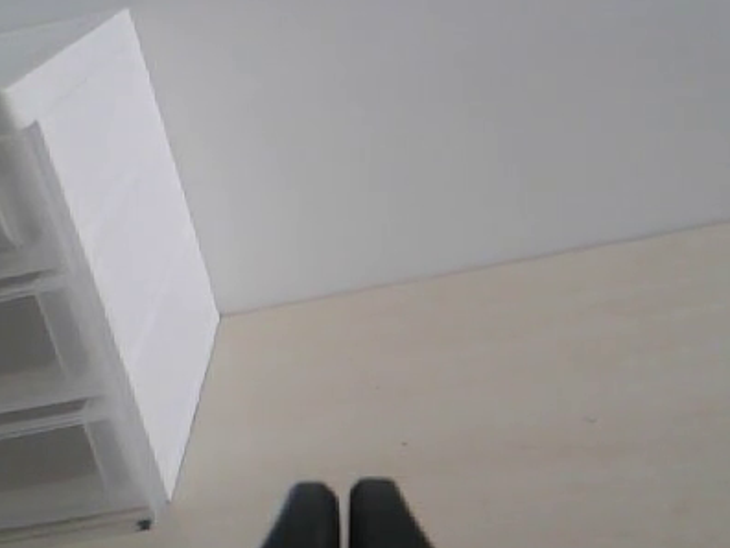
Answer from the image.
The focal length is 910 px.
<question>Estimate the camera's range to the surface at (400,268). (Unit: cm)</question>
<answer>It's 70.0cm away.</answer>
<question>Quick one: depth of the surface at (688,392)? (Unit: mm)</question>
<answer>502mm, roughly.</answer>
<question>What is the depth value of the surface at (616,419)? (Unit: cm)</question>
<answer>It's about 49.1cm away.</answer>
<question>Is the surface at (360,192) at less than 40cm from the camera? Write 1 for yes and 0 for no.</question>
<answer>0</answer>
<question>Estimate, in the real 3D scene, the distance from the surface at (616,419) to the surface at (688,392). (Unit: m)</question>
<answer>Somewhere around 0.045m.</answer>
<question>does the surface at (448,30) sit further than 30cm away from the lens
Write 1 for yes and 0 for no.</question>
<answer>1</answer>
